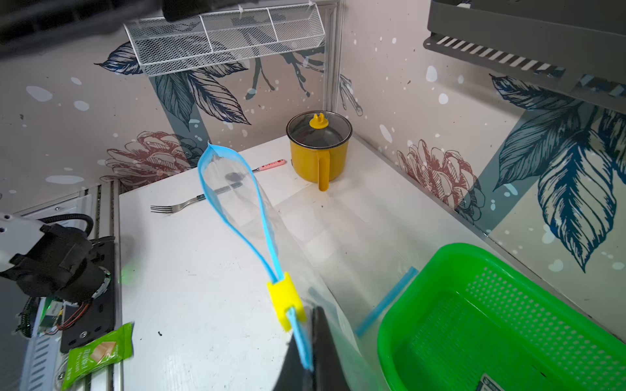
Estimate the yellow pot at (x=318, y=131)'s real width, not how big it looks in the image. Around 14.5cm.
Between the yellow pot at (x=318, y=131) and the green basket at (x=472, y=322), which is at greater depth? The yellow pot.
If I drew a straight line from the green basket at (x=472, y=322) to the yellow pot at (x=318, y=131), how long would it be? Around 48.0cm.
